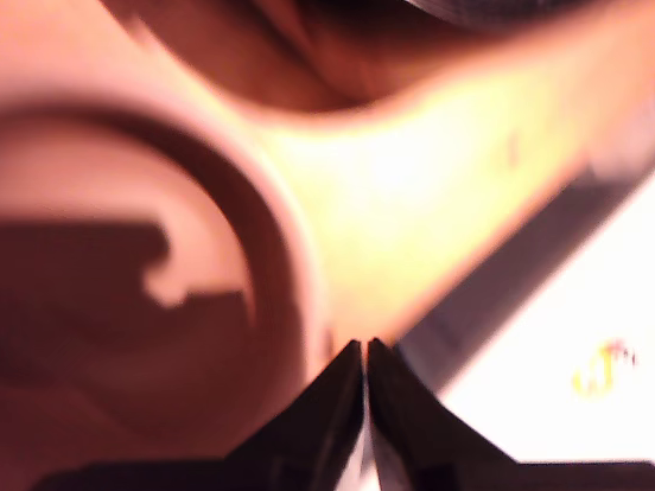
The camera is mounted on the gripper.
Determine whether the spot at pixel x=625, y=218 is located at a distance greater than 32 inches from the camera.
no
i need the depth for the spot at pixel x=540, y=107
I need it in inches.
Around 12.6 inches.
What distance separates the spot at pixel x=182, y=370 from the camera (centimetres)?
Roughly 29.4 centimetres.
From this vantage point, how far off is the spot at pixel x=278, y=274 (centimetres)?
Around 30.3 centimetres.
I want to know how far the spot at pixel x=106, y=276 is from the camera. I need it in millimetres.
Somewhere near 280 millimetres.
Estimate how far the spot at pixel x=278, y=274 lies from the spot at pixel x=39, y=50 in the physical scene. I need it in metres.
About 0.164 metres, straight-line.
